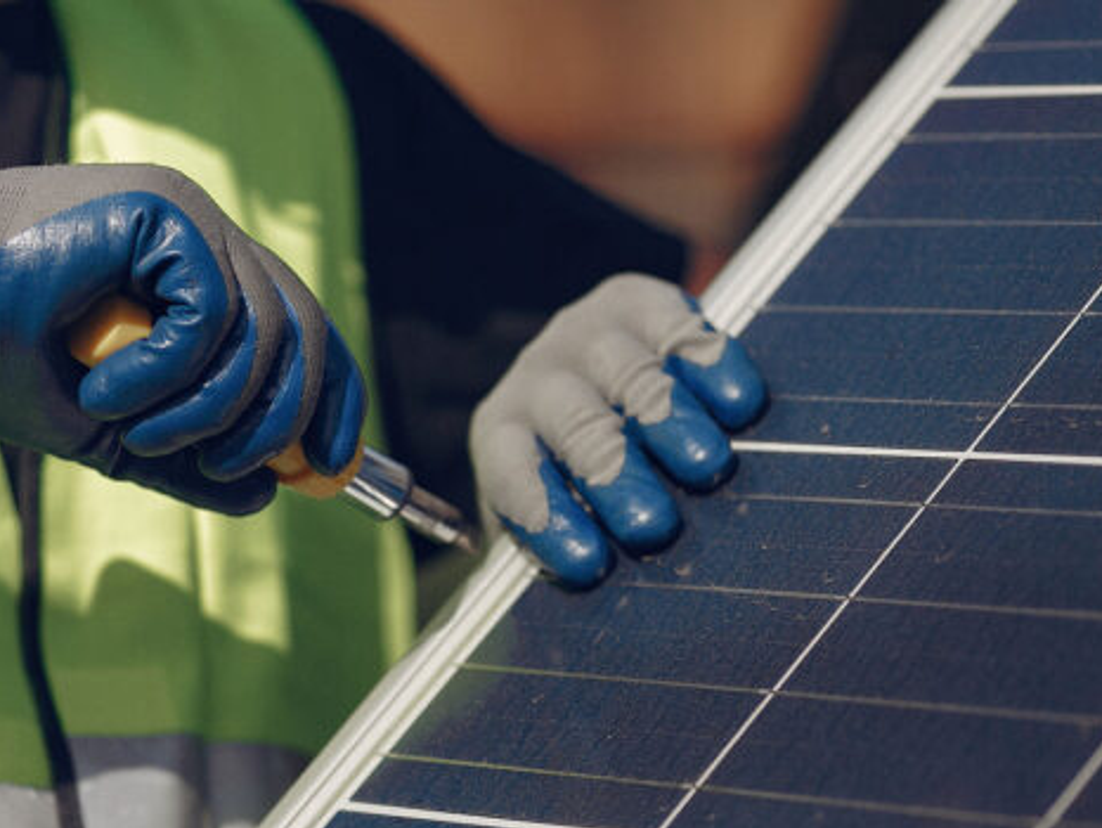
The orange screwdriver handle has a width of 2.6 cm.
The true length of the orange screwdriver handle, not its pixel size, is 10.7 cm.
